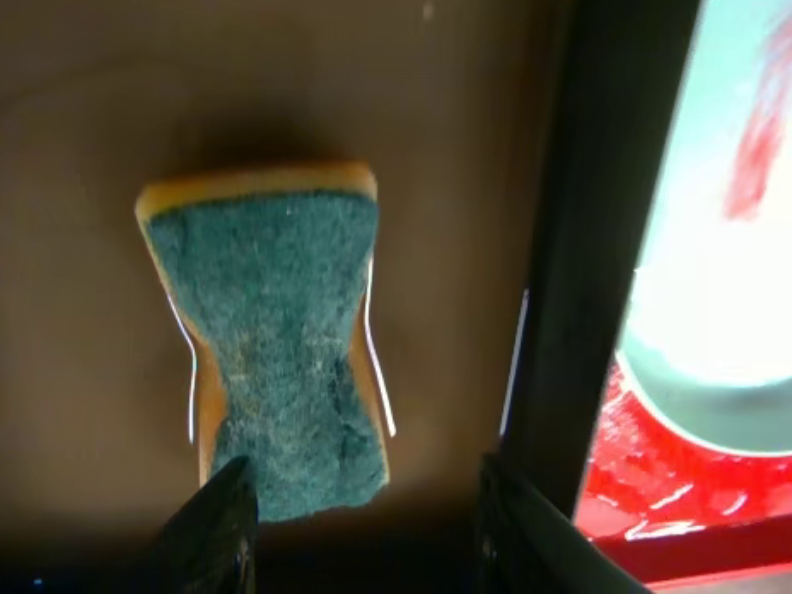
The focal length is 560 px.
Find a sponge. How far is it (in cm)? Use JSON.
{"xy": [270, 335], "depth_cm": 13.3}
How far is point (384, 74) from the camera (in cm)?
14.1
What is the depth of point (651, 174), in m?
0.127
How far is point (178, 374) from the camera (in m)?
0.161
